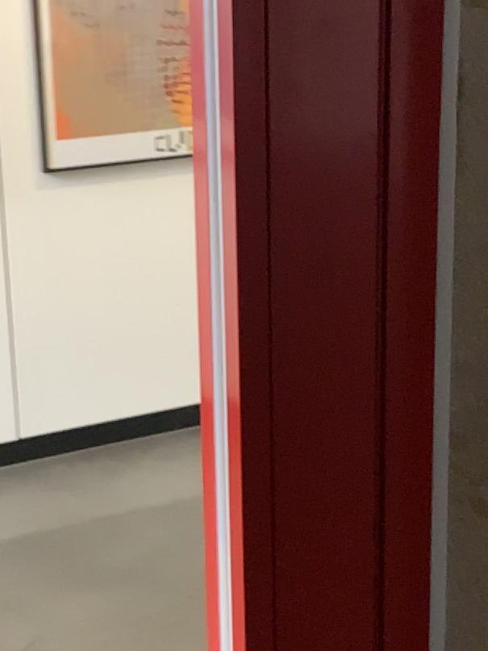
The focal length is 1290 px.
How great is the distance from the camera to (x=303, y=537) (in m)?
0.79

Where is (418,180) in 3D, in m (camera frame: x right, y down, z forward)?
(0.10, -0.08, 0.75)

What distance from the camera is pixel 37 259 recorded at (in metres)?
3.56

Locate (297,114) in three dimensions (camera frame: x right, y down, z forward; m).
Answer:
(0.03, -0.12, 0.70)

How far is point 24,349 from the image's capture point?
3.63 meters

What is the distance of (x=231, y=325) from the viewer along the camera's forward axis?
2.36 ft

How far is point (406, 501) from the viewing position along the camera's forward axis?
2.70 ft

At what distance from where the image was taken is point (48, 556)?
10.7 feet

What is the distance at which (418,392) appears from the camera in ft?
2.62

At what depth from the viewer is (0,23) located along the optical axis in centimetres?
330

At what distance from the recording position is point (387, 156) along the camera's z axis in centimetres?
74

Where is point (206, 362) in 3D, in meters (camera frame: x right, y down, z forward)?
(-0.02, 0.02, 0.75)
